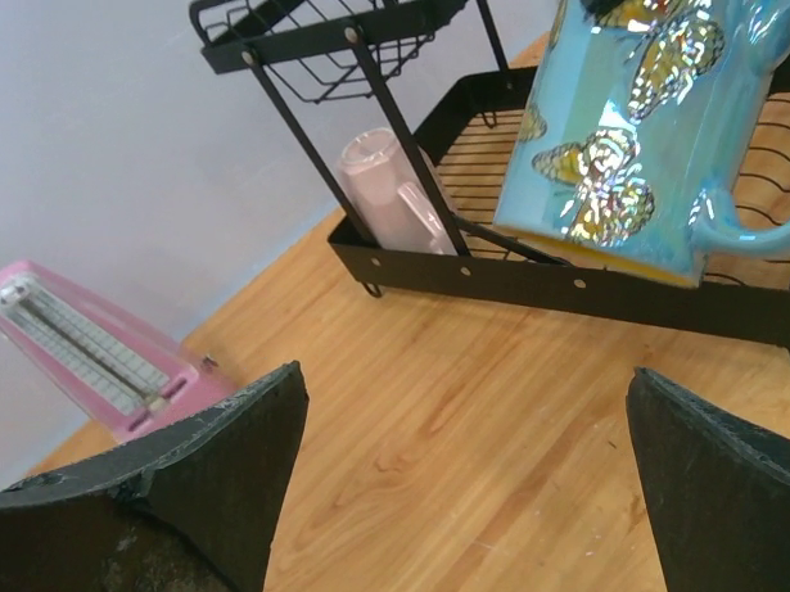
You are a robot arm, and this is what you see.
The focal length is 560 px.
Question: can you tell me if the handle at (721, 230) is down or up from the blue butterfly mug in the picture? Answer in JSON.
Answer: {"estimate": "down"}

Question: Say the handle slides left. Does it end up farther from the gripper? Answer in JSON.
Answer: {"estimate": false}

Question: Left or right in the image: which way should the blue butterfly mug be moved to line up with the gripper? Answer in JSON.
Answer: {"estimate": "left"}

